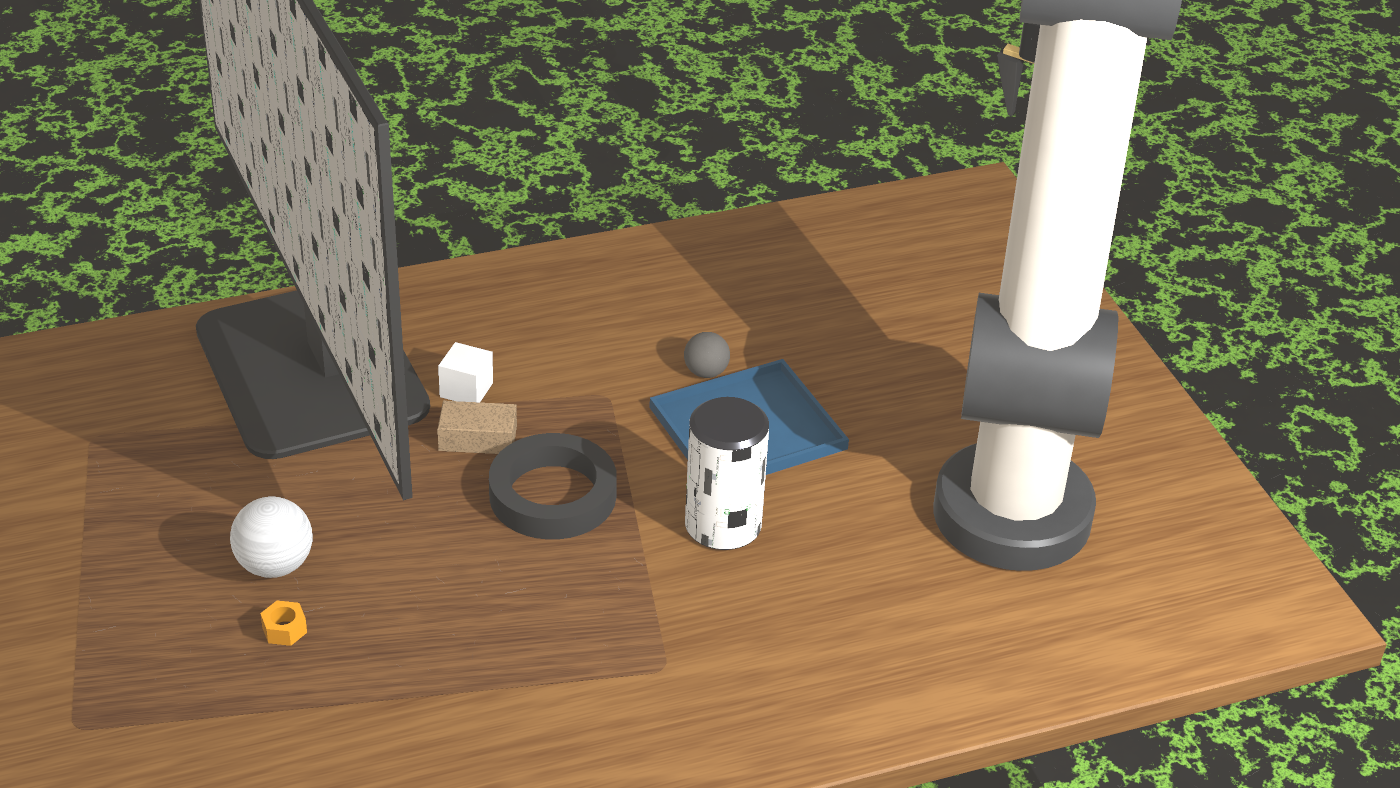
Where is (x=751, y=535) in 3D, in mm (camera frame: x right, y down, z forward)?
(44, 120, 1865)

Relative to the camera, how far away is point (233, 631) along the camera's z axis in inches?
69.88

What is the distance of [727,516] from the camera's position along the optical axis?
6.029ft

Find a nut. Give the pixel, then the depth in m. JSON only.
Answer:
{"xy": [282, 615], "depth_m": 1.781}

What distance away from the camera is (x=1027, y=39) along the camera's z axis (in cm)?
203.8

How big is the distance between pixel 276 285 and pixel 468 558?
5.463 ft

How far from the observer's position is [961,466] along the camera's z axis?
1.909m

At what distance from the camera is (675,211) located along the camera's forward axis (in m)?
3.609

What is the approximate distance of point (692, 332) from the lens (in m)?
2.094

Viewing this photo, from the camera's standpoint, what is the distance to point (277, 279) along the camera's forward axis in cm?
343.0

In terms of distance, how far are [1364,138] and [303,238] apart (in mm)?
2499

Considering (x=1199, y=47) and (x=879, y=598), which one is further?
(x=1199, y=47)

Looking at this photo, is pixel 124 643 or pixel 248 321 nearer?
pixel 124 643

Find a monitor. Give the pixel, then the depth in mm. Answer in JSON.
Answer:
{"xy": [321, 236], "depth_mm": 1815}

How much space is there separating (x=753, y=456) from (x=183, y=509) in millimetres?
495

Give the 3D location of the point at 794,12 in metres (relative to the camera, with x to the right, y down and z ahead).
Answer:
(0.177, -0.715, 4.113)

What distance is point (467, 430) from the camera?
76.11 inches

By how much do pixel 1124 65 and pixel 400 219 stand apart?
2082 millimetres

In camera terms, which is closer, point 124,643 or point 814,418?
point 124,643
